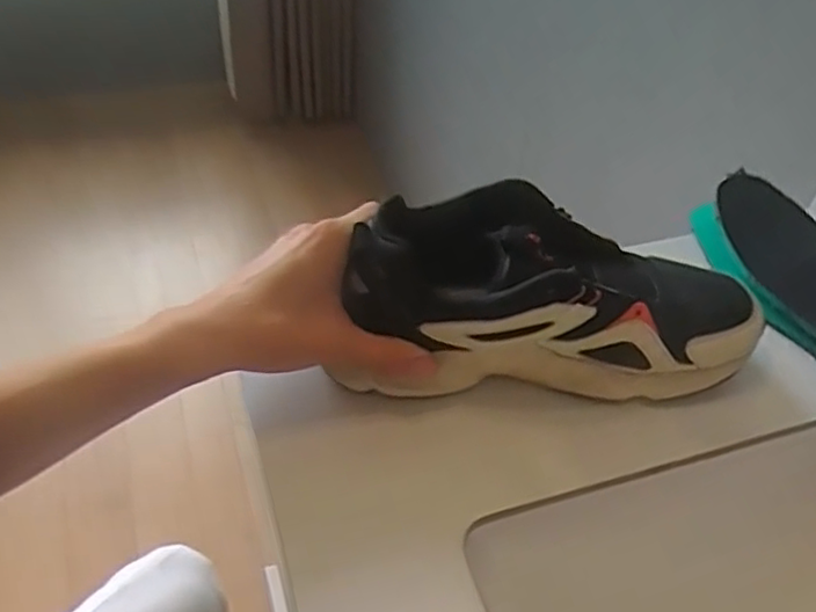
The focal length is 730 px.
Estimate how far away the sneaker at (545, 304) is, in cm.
46.2
